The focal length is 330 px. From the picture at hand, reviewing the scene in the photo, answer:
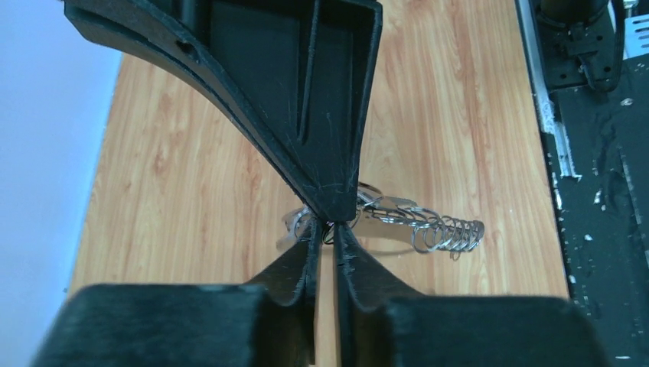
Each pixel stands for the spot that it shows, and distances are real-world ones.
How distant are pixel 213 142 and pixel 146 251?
197mm

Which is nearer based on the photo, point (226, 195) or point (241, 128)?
point (241, 128)

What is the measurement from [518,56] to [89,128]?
0.723 m

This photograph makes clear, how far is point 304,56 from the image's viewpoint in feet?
0.378

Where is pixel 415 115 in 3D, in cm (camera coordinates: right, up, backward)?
(10.8, 9.0, -42.0)

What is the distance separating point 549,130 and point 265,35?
363 millimetres

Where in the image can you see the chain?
(448, 235)

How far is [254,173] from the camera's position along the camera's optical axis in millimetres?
479

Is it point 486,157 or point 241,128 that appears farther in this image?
point 486,157

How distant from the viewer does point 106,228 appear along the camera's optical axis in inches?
21.73

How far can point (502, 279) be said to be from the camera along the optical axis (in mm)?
339

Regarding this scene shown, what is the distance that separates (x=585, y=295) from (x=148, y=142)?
2.114ft

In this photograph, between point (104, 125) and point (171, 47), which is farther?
point (104, 125)

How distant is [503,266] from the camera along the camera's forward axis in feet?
1.122

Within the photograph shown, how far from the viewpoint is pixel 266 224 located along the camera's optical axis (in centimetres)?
45.0

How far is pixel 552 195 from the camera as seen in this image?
1.136 feet

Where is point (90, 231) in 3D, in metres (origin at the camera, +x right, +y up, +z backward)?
(-0.413, -0.077, -0.564)

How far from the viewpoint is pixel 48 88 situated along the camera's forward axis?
562mm
